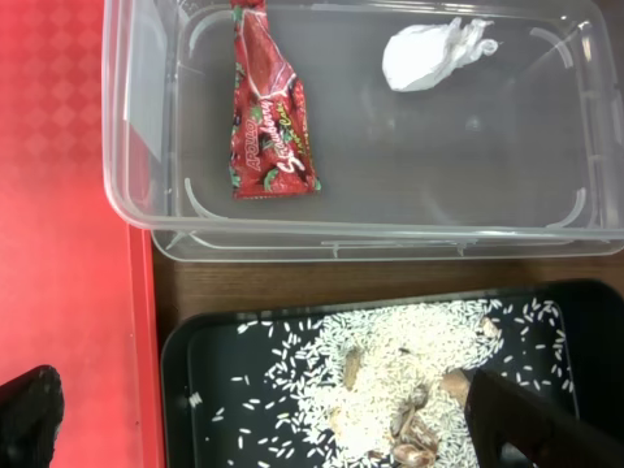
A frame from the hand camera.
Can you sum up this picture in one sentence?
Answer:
A clear plastic container and a black tray of white grains sit on a wooden surface beside something red, with dark gripper parts at the lower edges.
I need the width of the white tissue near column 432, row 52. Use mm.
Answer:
The real width of the white tissue near column 432, row 52 is roughly 33mm.
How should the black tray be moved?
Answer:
Keep it level to avoid spills.
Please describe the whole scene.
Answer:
At the top is a clear plastic container with a red wrapper and a crumpled white tissue inside. Below it, a black tray holds a pile of white, rice-like grains mixed with some brown pieces. A bright red surface runs down the left side, and a strip of dark wood shows between the containers.
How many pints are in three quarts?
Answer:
Six pints
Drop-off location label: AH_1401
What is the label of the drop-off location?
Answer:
AH_1401
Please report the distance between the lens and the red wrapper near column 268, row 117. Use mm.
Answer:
The distance between the lens and the red wrapper near column 268, row 117 is 267mm.
